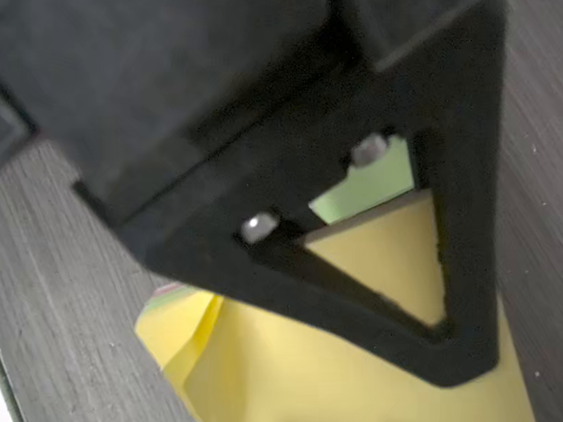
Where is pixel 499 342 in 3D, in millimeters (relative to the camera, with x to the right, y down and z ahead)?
(50, 28, 102)

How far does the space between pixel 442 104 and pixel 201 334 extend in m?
0.069

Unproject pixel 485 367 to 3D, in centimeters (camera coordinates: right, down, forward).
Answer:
(4.5, 3.2, 9.8)

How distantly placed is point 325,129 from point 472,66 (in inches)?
0.85

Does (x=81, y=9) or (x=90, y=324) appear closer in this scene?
(x=81, y=9)

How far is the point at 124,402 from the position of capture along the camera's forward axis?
0.222 m

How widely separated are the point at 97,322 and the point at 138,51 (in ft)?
0.694

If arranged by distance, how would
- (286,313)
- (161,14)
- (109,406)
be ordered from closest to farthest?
(161,14) < (286,313) < (109,406)

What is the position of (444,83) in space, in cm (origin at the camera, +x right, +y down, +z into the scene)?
(2.3, -1.6, 6.3)

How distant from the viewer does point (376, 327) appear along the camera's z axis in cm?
9.1

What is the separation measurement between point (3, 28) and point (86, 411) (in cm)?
21.5

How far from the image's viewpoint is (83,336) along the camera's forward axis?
0.229 metres

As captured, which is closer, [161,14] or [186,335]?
[161,14]

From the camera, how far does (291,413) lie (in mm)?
110

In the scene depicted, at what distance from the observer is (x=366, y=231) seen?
9.4cm

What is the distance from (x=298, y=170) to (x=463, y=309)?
0.047m

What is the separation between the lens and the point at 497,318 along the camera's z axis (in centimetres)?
9.2

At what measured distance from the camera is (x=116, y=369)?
0.226 m

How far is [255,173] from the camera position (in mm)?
68

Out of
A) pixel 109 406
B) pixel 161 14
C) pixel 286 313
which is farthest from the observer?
pixel 109 406

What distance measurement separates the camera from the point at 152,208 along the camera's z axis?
2.82 inches

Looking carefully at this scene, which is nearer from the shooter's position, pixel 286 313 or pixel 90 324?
pixel 286 313
